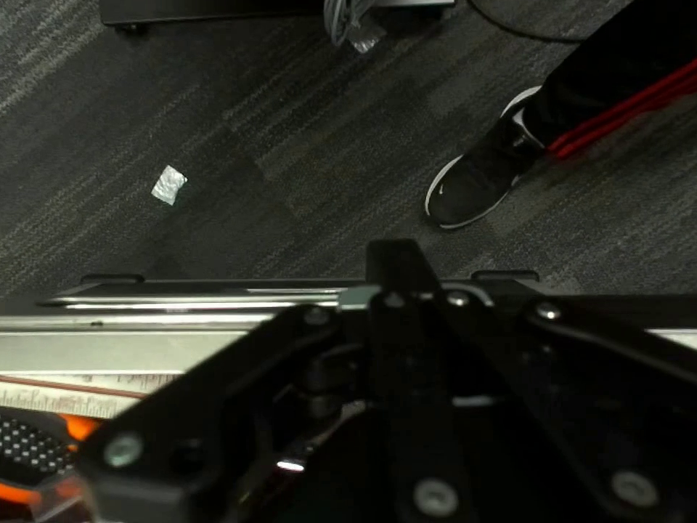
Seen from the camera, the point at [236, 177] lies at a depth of 100.1 cm.
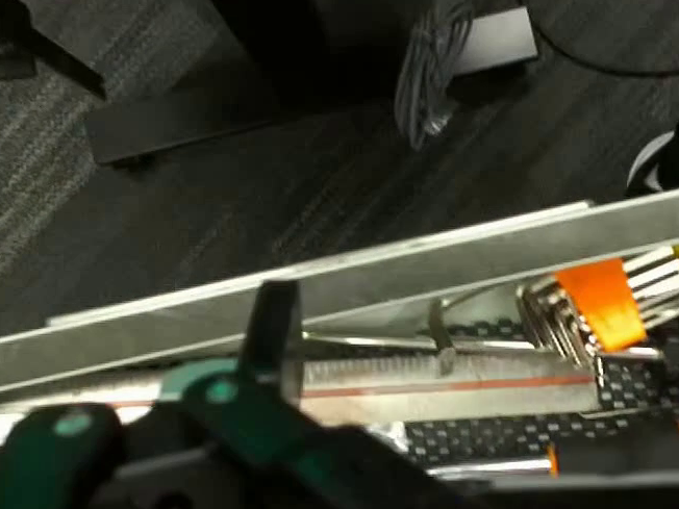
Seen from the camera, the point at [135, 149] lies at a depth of 106.3 cm.
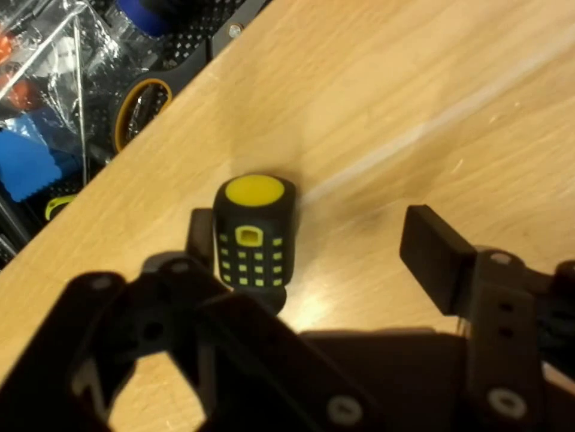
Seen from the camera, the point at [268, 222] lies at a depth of 15.1 cm.
